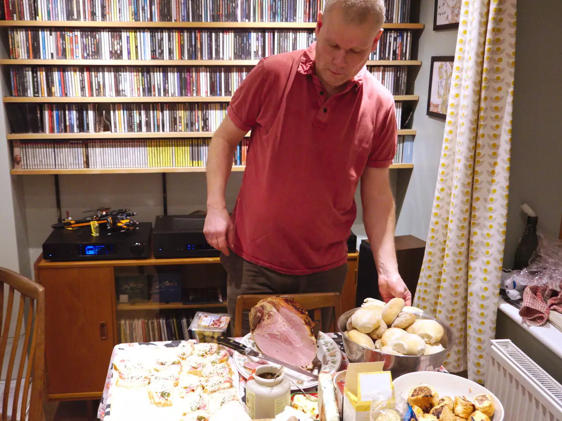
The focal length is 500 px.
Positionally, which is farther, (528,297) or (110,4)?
(110,4)

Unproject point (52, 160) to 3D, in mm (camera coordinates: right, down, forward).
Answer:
(-1166, -254, 2600)

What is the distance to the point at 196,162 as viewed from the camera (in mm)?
2719

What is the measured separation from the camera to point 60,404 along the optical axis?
8.88 ft

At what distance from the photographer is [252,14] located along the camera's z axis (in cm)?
258

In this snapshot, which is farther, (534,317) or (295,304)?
(534,317)

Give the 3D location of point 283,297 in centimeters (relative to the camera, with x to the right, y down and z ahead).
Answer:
(1, 23, 133)

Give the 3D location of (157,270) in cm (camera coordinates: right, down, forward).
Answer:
(-64, 31, 261)

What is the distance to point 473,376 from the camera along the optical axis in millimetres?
1899

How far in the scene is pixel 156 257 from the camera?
2550 millimetres

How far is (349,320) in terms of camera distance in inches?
46.7

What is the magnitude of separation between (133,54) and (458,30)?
155 cm

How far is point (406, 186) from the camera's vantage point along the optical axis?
2.97 metres

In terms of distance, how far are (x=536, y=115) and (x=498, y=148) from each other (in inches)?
10.6

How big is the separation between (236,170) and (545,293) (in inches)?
62.6

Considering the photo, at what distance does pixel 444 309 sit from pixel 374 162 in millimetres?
797

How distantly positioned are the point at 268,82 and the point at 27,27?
165 cm

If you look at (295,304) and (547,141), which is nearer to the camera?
(295,304)

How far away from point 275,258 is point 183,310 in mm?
1385

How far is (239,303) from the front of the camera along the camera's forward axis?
1485mm

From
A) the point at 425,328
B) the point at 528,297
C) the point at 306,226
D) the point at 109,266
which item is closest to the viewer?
the point at 425,328

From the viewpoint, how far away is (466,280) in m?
1.98

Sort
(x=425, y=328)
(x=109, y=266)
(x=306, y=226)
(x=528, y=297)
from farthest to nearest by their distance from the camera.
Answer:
(x=109, y=266) → (x=528, y=297) → (x=306, y=226) → (x=425, y=328)
